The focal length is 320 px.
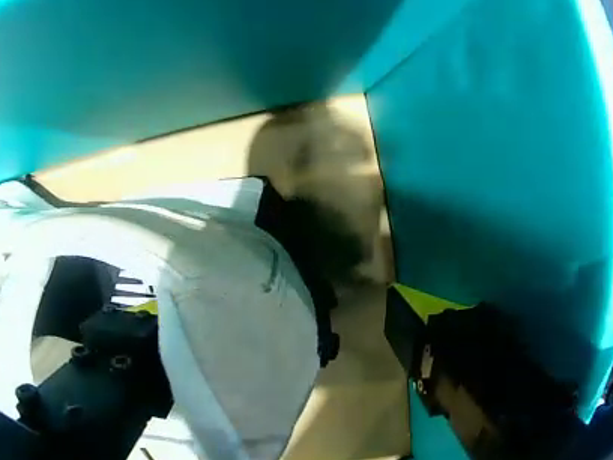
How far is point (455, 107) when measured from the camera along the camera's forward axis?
0.263 ft

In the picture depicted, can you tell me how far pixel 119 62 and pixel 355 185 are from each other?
0.126m

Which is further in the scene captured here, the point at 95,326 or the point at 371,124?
the point at 371,124

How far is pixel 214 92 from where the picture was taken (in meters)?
0.100

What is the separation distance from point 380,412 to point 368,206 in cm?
14.9

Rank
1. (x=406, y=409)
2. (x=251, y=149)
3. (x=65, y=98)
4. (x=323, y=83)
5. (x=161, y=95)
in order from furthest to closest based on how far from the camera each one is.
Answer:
1. (x=406, y=409)
2. (x=251, y=149)
3. (x=323, y=83)
4. (x=161, y=95)
5. (x=65, y=98)

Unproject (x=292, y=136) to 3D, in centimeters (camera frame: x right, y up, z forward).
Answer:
(-0.7, 4.7, 15.4)

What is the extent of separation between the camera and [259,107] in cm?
13.5

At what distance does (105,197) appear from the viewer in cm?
15.2

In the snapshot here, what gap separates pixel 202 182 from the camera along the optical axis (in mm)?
152

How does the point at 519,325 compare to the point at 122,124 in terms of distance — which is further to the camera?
the point at 122,124

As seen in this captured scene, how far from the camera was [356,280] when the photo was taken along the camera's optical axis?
173mm

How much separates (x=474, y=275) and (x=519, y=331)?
0.090 feet

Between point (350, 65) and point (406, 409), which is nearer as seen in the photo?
point (350, 65)

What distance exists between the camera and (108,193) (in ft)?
0.495

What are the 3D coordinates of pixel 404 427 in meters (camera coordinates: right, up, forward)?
(0.075, -0.156, 0.204)

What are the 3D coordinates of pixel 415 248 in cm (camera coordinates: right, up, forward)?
(5.0, -1.0, 14.1)

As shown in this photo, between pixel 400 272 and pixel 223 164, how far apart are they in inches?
4.33

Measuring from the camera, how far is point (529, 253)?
0.065 meters

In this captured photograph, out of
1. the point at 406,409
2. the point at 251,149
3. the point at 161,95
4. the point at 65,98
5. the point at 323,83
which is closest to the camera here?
the point at 65,98

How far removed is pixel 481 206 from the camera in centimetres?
8.2

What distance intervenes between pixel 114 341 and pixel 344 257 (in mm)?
124
